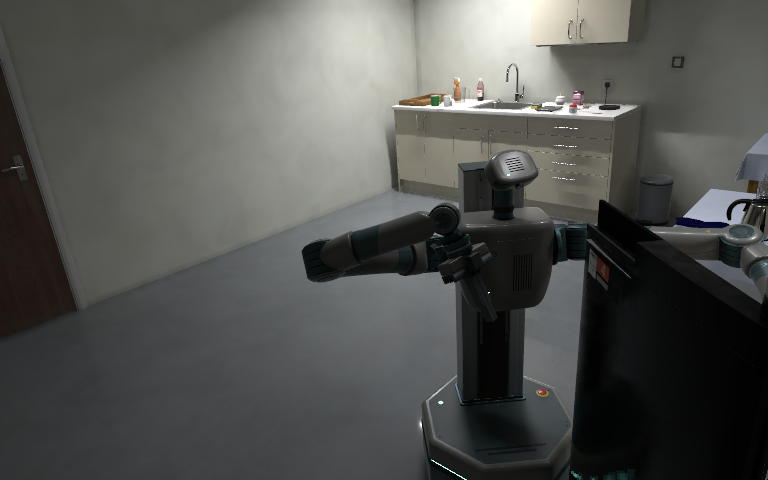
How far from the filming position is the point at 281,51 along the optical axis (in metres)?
4.479

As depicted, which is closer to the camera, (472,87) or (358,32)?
(358,32)

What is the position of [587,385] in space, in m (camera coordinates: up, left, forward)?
(-0.420, -0.587, 1.549)

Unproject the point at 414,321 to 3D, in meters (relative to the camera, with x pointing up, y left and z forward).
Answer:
(-0.487, -0.182, 3.208)

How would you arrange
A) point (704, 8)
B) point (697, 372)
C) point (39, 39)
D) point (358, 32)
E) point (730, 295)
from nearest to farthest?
point (730, 295)
point (697, 372)
point (39, 39)
point (704, 8)
point (358, 32)

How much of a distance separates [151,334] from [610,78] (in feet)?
13.255

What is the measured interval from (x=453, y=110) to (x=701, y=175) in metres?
2.110

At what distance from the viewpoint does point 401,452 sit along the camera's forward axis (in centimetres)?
222.5

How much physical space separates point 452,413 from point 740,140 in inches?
135.47

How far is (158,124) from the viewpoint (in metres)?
3.828

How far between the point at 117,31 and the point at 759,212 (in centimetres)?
372.5

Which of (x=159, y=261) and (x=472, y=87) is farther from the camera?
(x=472, y=87)

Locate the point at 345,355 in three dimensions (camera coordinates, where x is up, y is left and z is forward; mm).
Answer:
(-628, 209, 2922)

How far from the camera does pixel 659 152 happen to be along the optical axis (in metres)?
4.443

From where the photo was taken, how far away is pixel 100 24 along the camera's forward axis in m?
3.425

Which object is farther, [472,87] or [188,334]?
[472,87]

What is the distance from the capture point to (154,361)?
2997mm

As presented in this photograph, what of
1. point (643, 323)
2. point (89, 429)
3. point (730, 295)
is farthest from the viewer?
point (89, 429)

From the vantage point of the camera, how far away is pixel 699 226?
2.290 metres

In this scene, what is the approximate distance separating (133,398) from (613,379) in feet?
7.591

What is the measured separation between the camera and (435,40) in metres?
5.533

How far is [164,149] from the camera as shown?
153.39 inches

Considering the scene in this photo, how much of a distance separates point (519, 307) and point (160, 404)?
1877mm
